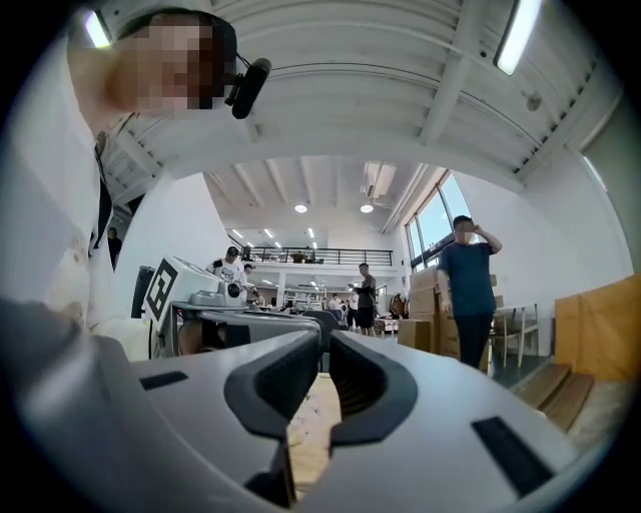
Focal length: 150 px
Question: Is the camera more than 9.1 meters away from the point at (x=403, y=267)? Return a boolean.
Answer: False

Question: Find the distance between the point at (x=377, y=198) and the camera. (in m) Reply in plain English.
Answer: The point at (x=377, y=198) sits 5.80 meters from the camera.

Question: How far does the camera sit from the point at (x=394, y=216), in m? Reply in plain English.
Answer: The point at (x=394, y=216) sits 5.98 meters from the camera.

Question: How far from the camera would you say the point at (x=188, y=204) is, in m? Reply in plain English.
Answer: Measured from the camera, the point at (x=188, y=204) is 2.52 meters away.

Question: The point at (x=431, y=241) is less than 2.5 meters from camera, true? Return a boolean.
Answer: False

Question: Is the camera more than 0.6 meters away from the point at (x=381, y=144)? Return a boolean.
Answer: True

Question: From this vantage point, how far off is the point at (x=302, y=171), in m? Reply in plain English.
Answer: The z-distance from the camera to the point at (x=302, y=171) is 5.31 meters.

